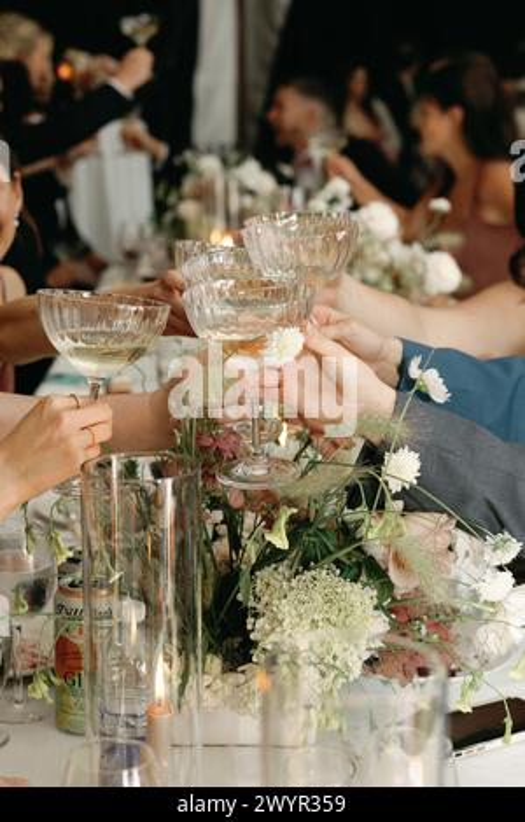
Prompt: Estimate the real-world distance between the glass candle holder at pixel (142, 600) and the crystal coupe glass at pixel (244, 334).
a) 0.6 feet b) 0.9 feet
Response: b

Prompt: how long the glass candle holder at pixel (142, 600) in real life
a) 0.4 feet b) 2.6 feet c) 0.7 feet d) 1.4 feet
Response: c

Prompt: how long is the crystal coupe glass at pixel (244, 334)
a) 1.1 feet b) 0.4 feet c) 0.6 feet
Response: c

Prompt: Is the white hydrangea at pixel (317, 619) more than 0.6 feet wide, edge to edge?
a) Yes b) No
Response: b

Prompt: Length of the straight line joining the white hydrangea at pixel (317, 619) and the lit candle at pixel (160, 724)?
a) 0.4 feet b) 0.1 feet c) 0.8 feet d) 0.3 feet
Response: a

